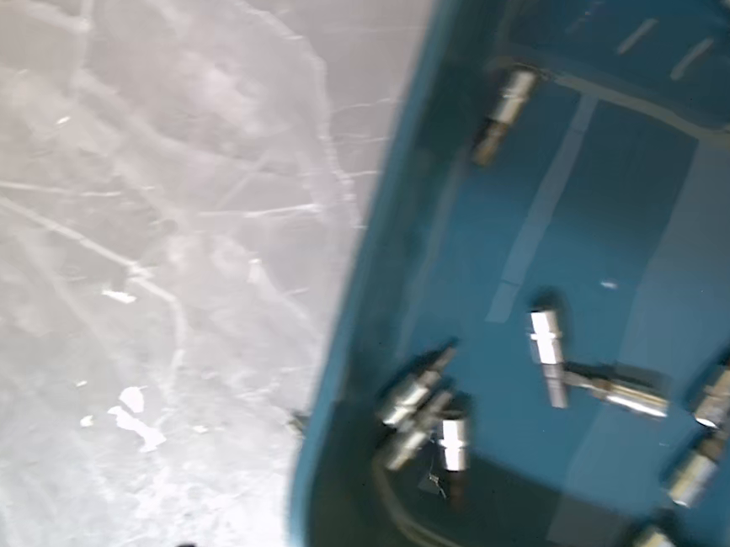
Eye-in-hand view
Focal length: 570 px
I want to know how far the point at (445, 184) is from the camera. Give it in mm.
206 millimetres
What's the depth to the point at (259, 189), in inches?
8.7 inches
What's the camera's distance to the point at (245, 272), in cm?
22.4 centimetres
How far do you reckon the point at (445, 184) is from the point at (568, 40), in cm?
6.4 centimetres
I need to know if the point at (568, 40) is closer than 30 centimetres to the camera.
yes
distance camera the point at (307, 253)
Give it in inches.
8.7 inches
